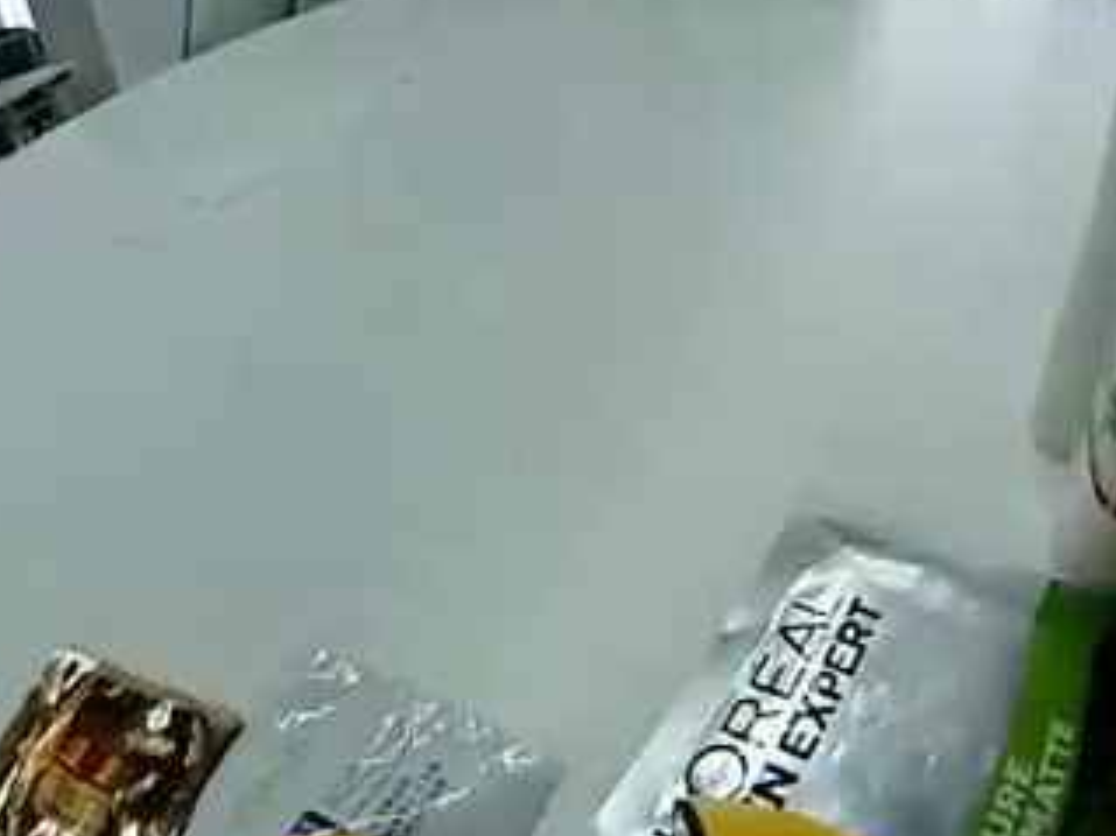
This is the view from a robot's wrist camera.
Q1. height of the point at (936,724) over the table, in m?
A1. About 0.000 meters

